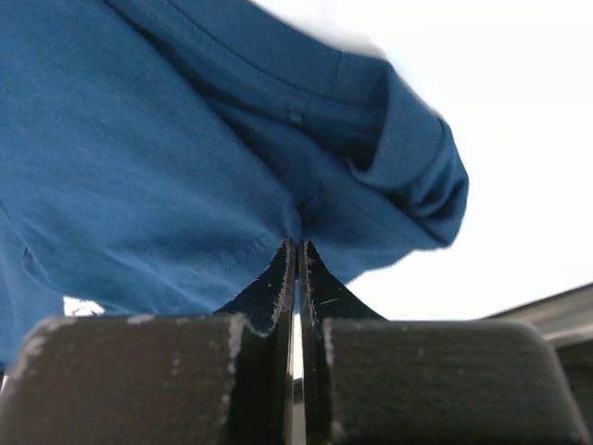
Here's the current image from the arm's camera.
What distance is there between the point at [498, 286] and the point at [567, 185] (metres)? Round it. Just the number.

0.06

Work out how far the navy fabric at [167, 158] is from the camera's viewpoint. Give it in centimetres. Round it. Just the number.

17

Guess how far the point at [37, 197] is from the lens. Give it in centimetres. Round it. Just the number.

21

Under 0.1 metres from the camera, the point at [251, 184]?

No.

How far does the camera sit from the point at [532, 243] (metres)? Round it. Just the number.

0.17

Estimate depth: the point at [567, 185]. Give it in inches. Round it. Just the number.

6

